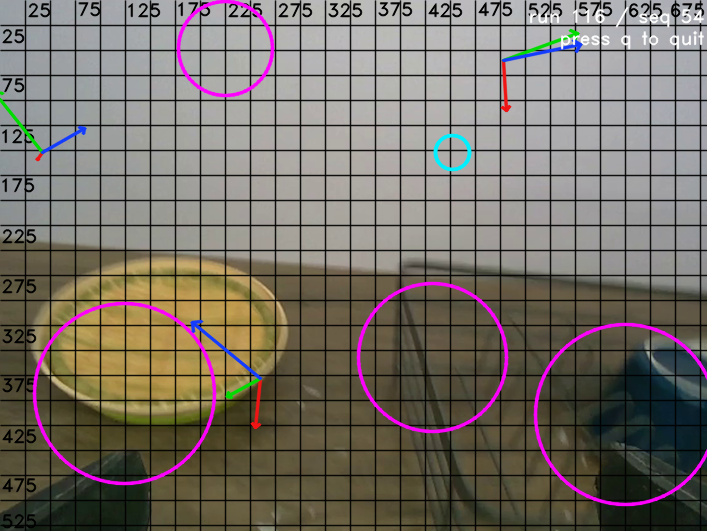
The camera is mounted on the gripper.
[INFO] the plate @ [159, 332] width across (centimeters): 19.3
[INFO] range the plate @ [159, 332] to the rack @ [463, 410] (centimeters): 28.4
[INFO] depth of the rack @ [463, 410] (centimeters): 45.0
